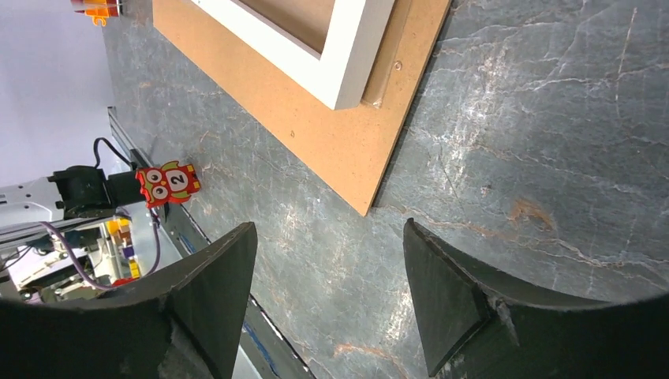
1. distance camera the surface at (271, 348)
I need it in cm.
About 41.1 centimetres from the camera.
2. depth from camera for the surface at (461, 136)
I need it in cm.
Estimated at 16.7 centimetres.
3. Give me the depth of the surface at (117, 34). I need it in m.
It's roughly 0.608 metres from the lens.
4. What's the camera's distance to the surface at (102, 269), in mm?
Somewhere near 1504 millimetres.
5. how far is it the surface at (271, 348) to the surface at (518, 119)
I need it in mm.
Just about 378 millimetres.
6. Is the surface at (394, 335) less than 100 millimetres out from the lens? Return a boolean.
false
